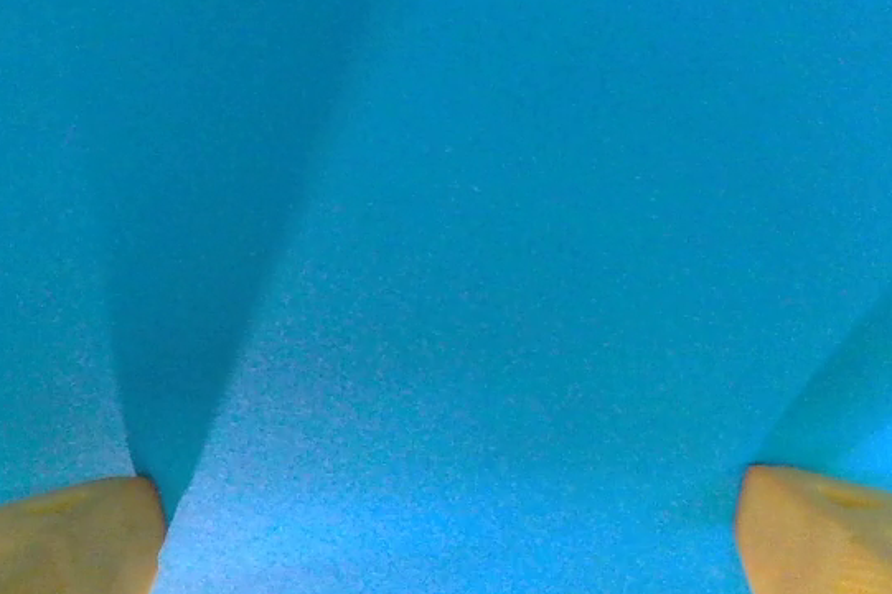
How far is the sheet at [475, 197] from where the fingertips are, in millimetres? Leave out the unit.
47
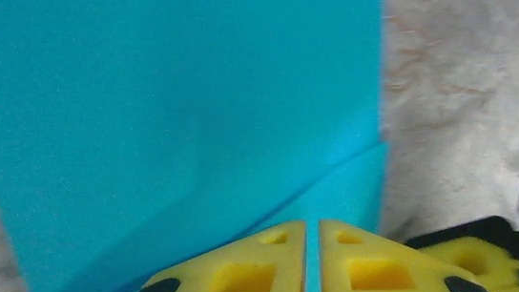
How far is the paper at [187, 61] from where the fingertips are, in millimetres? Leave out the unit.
53
